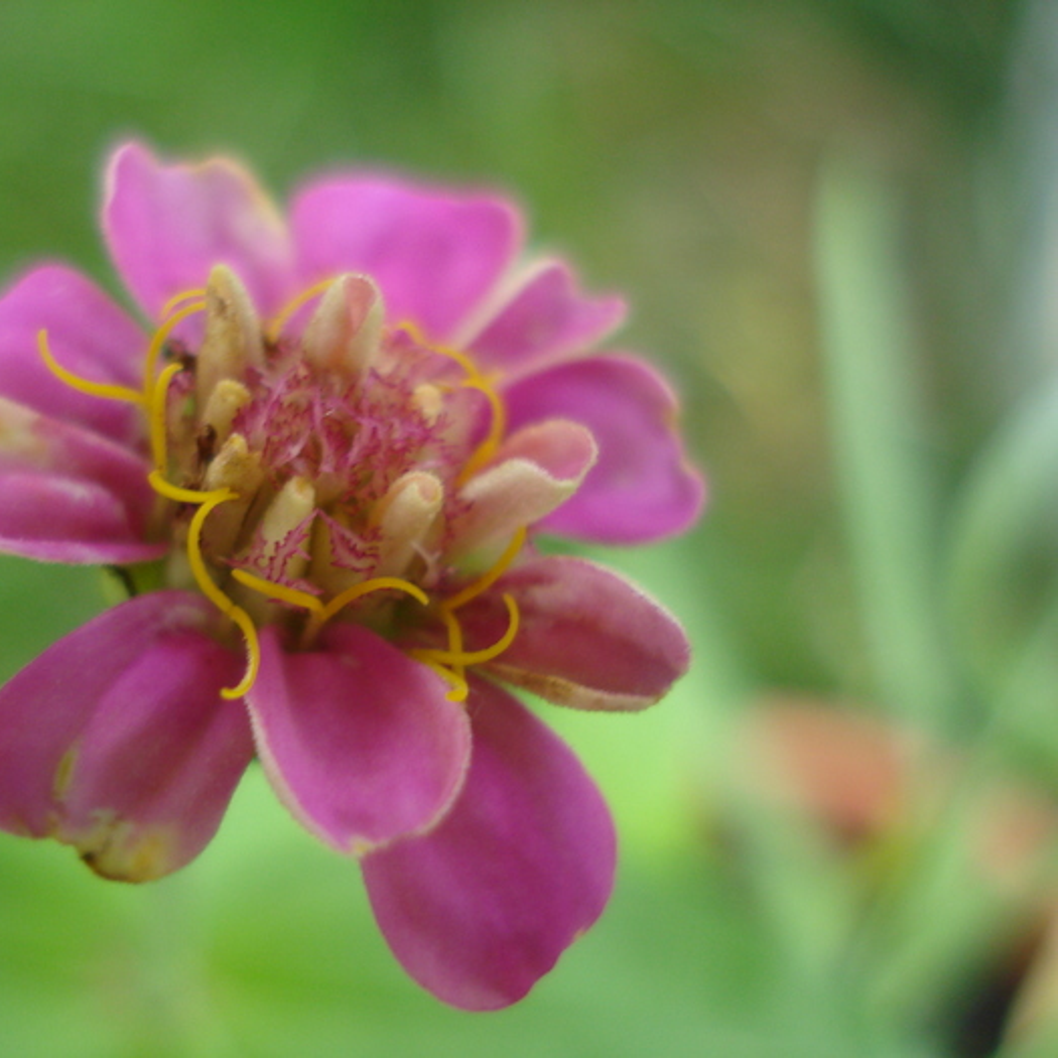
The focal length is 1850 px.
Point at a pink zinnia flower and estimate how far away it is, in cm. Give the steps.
Pixel: (311, 543)
Opposite edges: (51, 265), (607, 893)
Size in pixels = sqrt((607 - 51)^2 + (893 - 265)^2) = 839 px
True size ≈ 4.5 cm
Depth = focal length * true size / size in pixels = 1850 * 4.5 / 839 = 9.9 cm
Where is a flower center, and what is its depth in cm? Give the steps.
Pixel: (315, 464)
Opposite edges: (162, 311), (496, 653)
Size in pixels = sqrt((496 - 162)^2 + (653 - 311)^2) = 478 px
True size ≈ 2.6 cm
Depth = focal length * true size / size in pixels = 1850 * 2.6 / 478 = 10.1 cm
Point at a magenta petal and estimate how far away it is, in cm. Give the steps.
Pixel: (496, 865)
Opposite edges: (444, 998), (549, 732)
Size in pixels = sqrt((549 - 444)^2 + (998 - 732)^2) = 286 px
True size ≈ 1.4 cm
Depth = focal length * true size / size in pixels = 1850 * 1.4 / 286 = 9.1 cm
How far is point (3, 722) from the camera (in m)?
0.091
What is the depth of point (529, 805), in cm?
9.6
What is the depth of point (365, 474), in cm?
10.0
